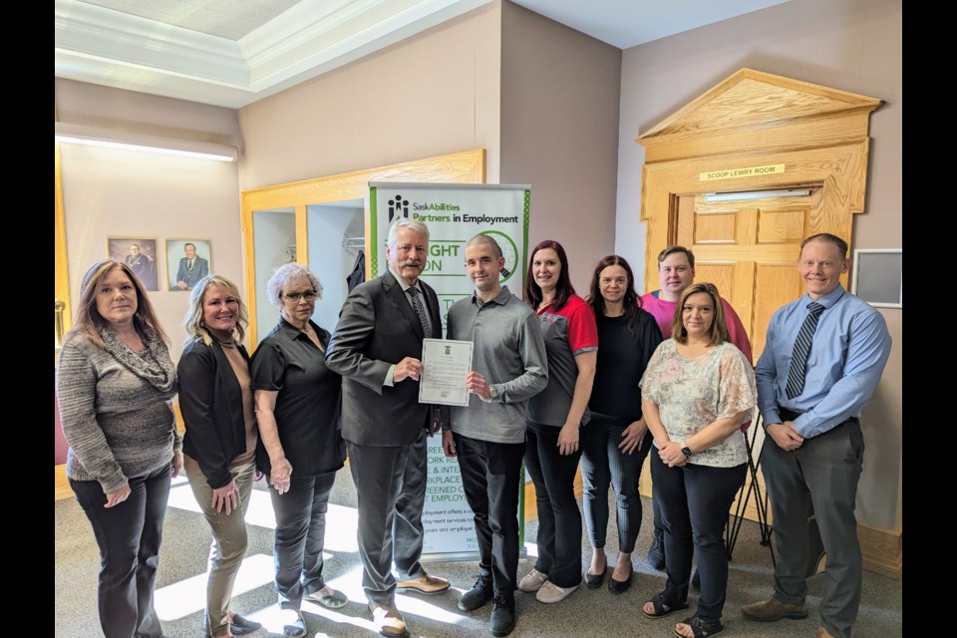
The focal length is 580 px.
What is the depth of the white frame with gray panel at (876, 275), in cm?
316.2
